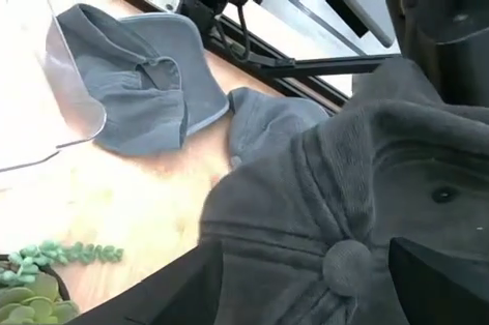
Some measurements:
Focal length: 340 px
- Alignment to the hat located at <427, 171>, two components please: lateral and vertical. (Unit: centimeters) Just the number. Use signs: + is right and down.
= (4.2, -2.3)
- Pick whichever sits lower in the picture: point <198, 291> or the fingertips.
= point <198, 291>
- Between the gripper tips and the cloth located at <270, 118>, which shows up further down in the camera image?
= the gripper tips
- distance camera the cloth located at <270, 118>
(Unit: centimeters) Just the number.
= 51.9
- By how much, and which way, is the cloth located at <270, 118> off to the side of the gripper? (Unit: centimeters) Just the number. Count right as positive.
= -1.4
